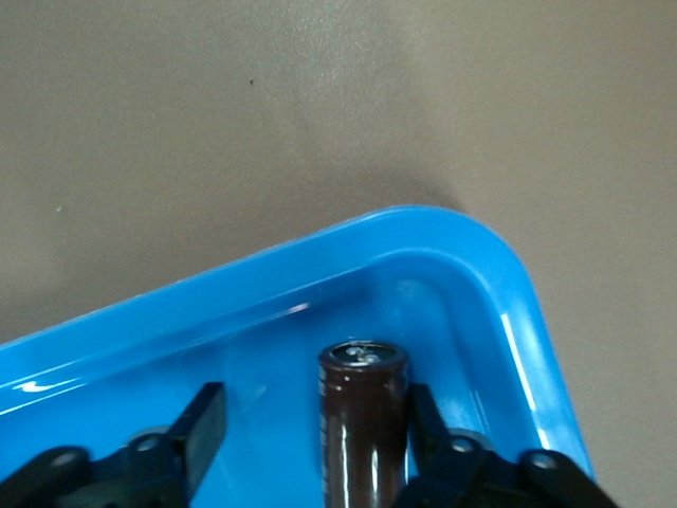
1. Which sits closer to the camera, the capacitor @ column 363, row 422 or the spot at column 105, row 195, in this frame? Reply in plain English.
Comparing how far the capacitor @ column 363, row 422 and the spot at column 105, row 195 are from the camera, the nearer is the capacitor @ column 363, row 422.
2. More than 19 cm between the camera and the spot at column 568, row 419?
No.
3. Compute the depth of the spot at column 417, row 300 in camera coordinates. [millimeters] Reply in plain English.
The camera sees the spot at column 417, row 300 at a depth of 147 mm.
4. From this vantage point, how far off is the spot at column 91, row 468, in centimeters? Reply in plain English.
Relative to the camera, the spot at column 91, row 468 sits at a depth of 11 cm.
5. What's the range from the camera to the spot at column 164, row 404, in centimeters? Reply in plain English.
The spot at column 164, row 404 appears at a camera distance of 16 cm.
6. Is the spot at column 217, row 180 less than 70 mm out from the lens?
No.
